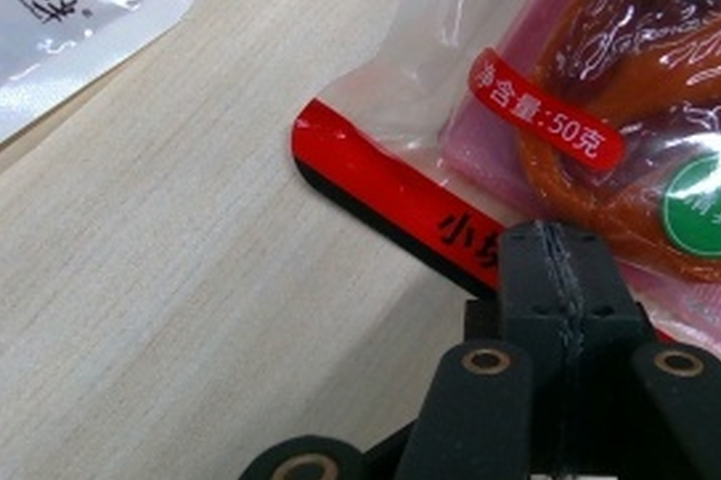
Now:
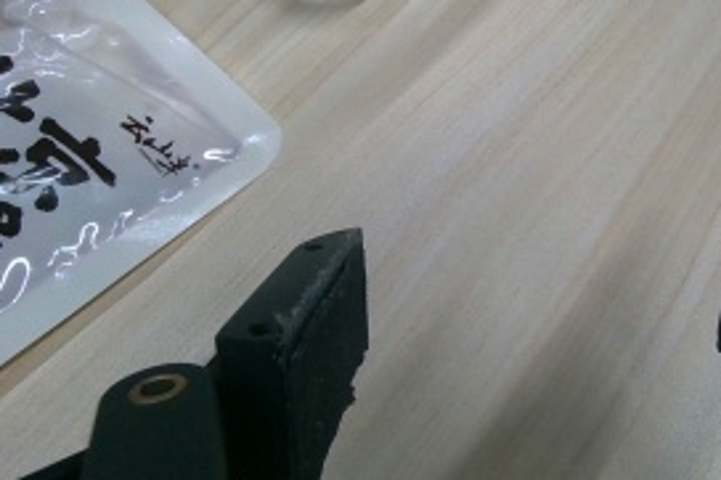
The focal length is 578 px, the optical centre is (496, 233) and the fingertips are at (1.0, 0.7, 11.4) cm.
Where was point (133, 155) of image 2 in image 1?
out of view
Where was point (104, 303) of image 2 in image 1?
out of view
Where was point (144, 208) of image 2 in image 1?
[19, 63]
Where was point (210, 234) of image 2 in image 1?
[109, 98]
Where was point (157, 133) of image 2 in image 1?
out of view
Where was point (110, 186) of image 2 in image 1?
out of view
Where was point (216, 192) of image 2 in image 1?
[113, 47]
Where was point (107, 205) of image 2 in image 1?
out of view
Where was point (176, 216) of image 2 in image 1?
[59, 77]
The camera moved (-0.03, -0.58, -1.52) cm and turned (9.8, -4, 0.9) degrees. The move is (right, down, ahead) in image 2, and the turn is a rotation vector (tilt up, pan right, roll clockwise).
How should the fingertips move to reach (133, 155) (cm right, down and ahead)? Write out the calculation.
Same point in image 1: out of view, so can't triangulate
Depth ~ 13.2 cm
Right of the camera = (x - centre x) * depth / focal length = (133 - 496) * 13.2 / 578 = -8.3 cm
Down from the camera = (y - centre y) * depth / focal length = (155 - 233) * 13.2 / 578 = -1.8 cm
From the fingertips = (right, down, depth) - fingertips = (-8.3, -1.8, 13.2) - (1.0, 0.7, 11.4) = (-9.3, -2.5, 1.8) cm
Would the fingertips close on that exact spot? no
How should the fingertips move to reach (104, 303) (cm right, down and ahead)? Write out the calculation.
Same point in image 1: out of view, so can't triangulate
Depth ~ 12.5 cm
Right of the camera = (x - centre x) * depth / focal length = (104 - 496) * 12.5 / 578 = -8.5 cm
Down from the camera = (y - centre y) * depth / focal length = (303 - 233) * 12.5 / 578 = 1.5 cm
From the fingertips = (right, down, depth) - fingertips = (-8.5, 1.5, 12.5) - (1.0, 0.7, 11.4) = (-9.5, 0.8, 1.1) cm
Would the fingertips close on that exact spot? no
